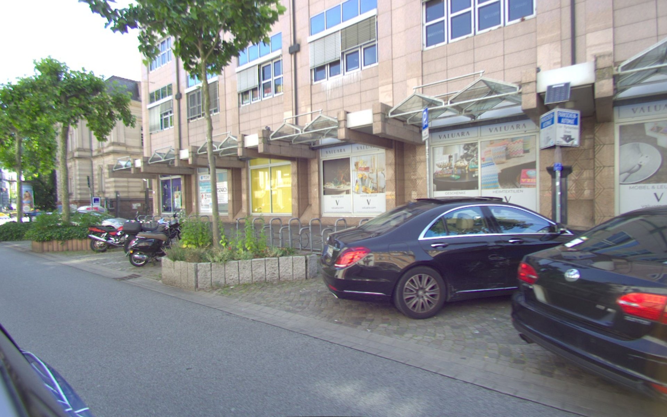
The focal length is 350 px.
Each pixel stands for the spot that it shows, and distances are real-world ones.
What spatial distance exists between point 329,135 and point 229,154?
7.21 metres

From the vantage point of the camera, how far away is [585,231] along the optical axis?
327cm

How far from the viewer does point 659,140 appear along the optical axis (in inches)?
360

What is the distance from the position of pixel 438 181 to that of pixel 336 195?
16.0 feet

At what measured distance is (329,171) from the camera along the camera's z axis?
52.8 ft

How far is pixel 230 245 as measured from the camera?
7.41m

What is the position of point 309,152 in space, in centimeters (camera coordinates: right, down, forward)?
(-87, -247, 1590)

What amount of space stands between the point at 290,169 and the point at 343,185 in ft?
13.4

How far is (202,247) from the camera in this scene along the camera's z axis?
8203 millimetres

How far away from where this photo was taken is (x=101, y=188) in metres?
37.6

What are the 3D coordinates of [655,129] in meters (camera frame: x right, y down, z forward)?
(8.65, -2.01, 9.17)

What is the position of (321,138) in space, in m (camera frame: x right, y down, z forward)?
(-0.27, -2.69, 13.82)

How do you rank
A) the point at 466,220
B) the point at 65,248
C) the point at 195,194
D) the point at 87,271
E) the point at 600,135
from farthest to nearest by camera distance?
the point at 195,194 → the point at 65,248 → the point at 600,135 → the point at 87,271 → the point at 466,220

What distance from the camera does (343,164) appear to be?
15.7 m

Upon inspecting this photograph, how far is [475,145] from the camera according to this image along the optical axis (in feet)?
39.5

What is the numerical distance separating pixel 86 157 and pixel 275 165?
31058 millimetres

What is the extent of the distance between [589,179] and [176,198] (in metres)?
23.7

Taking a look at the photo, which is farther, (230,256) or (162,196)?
(162,196)

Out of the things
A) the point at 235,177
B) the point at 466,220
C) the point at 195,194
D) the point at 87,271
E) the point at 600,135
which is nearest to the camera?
the point at 466,220

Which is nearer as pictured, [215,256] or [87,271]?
[215,256]

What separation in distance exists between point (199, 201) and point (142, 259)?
14708mm

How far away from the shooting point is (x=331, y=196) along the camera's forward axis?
52.7 ft
